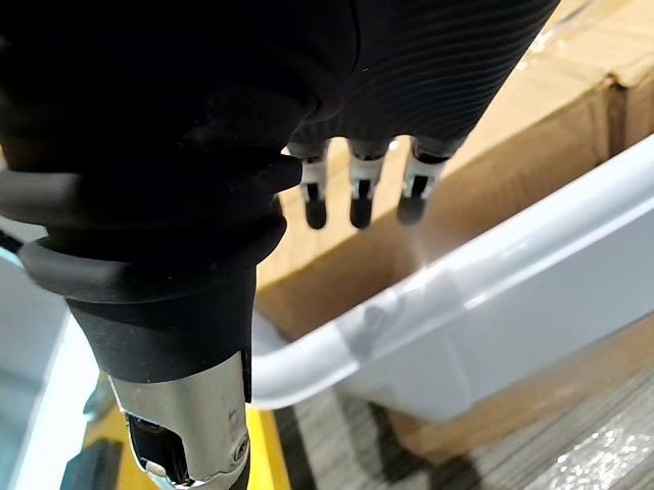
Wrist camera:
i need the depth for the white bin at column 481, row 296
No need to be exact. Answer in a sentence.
From the viewpoint of this photo, the white bin at column 481, row 296 is 6 in away.
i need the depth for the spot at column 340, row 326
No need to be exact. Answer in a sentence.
From the viewpoint of this photo, the spot at column 340, row 326 is 7 in away.
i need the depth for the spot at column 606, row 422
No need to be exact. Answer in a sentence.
From the viewpoint of this photo, the spot at column 606, row 422 is 17 in away.
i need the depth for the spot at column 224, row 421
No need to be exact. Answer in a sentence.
From the viewpoint of this photo, the spot at column 224, row 421 is 3 in away.
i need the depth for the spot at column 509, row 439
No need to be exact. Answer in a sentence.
From the viewpoint of this photo, the spot at column 509, row 439 is 19 in away.
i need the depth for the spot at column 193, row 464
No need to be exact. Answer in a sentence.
From the viewpoint of this photo, the spot at column 193, row 464 is 3 in away.
